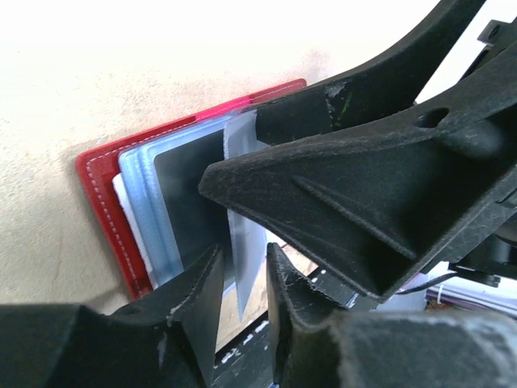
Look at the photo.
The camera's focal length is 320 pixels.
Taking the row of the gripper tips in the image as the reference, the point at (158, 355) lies below it.
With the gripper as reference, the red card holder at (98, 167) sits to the left.
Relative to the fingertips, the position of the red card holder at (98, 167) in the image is higher.
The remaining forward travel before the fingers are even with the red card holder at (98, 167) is 0.2 inches.
